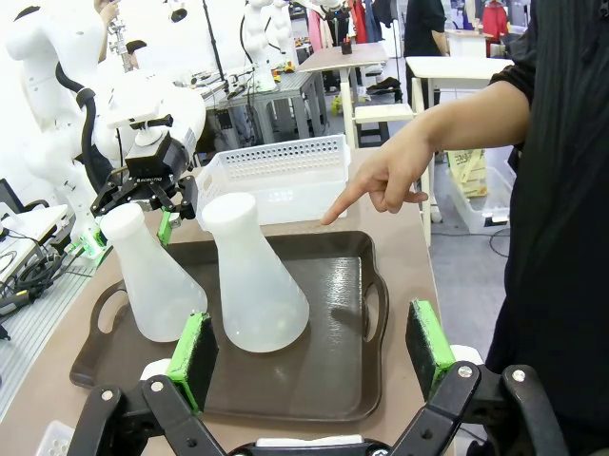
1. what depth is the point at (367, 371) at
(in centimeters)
Along the camera's viewing axis, the point at (367, 371) is 33.1 cm out.
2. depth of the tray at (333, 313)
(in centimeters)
The distance from the camera to the tray at (333, 313) is 41.0 cm.
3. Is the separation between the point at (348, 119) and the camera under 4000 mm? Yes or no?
Yes
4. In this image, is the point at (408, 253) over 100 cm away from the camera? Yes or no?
No
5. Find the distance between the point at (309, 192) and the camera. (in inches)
Relative to the camera, the point at (309, 192) sits at a depth of 21.6 in.
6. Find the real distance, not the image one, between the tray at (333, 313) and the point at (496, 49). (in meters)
The 3D distance between the tray at (333, 313) and the point at (496, 49) comes to 5.506 m.
